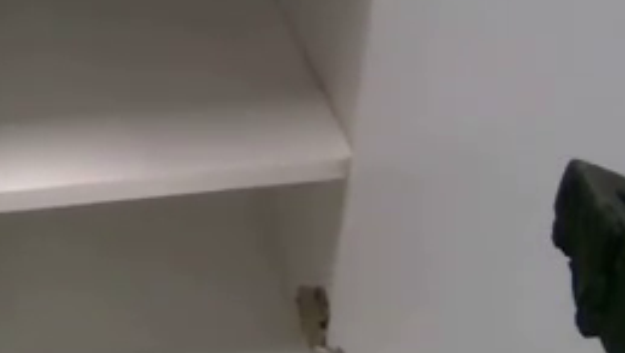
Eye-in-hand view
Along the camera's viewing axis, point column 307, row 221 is 0.648 m out.
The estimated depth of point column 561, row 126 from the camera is 0.324 m.
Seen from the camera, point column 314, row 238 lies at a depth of 0.639 m.
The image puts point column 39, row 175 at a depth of 0.490 m.
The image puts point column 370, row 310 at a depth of 0.541 m.
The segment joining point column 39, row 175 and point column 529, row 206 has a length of 0.301 m.
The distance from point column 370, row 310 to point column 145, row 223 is 0.351 m.
